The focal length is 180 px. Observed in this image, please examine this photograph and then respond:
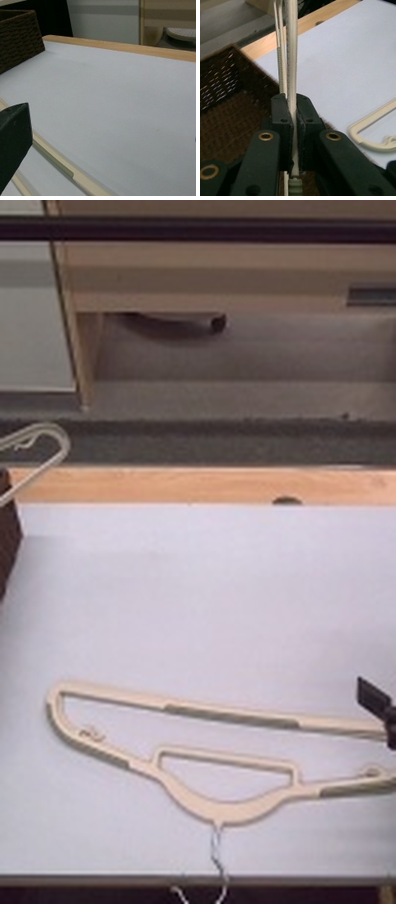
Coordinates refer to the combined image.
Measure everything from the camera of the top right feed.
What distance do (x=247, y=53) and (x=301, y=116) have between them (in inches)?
18.67

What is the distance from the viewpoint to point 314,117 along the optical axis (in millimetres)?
86

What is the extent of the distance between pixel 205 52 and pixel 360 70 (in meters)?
1.37

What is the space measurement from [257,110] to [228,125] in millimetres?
65

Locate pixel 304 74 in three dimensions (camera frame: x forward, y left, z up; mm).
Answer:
(443, -13, 57)

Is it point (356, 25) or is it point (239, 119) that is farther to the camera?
point (356, 25)

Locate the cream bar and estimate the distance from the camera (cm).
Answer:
[291,57], 8.2 cm

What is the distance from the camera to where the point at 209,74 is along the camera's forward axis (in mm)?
312

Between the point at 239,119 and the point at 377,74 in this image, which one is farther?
the point at 377,74

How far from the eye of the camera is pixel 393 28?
59.0 centimetres

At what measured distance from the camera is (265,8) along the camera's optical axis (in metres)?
1.83

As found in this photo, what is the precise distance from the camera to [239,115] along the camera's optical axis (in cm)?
34.9

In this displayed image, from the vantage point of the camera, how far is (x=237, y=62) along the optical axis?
0.33 metres

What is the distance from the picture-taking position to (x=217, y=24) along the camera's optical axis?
168.7cm

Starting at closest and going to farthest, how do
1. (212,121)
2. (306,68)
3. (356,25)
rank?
(212,121) → (306,68) → (356,25)

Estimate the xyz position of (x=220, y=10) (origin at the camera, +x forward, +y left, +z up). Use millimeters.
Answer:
(1870, 862, 986)

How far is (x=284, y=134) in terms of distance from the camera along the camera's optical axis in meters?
0.08

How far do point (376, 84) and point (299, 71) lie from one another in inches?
6.94
